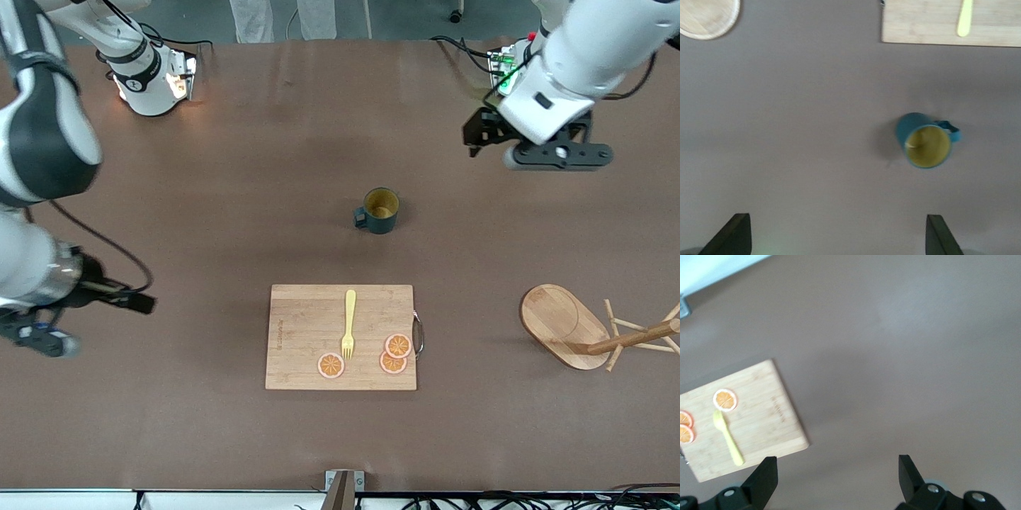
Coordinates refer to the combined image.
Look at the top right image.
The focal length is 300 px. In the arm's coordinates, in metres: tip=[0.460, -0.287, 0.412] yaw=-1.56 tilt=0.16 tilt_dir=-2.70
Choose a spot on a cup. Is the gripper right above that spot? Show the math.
Cup: at (925, 141)
Going straight down, the gripper lands at: (836, 102)
Gap right in the image ≈ 0.170 m
Gap up in the image ≈ -0.080 m
Image right, in the arm's axes = (cos(yaw), sin(yaw)) = (cos(-1.56), sin(-1.56)) = (0.011, -1.000)
Image up, in the arm's axes = (-sin(yaw), cos(yaw)) = (1.000, 0.011)
Move = gap right × image right + gap up × image up = 0.170 × (0.011, -1.000) + (-0.080) × (1.000, 0.011) = (-0.078, -0.171) m
Target = tip + move = (0.460, -0.287) + (-0.078, -0.171) = (0.382, -0.458) m
Distance to move = √((-0.078)² + (-0.171)²) = 0.188 m
Lined up (within 0.02 m)? 0.188 ≥ 0.02, so no
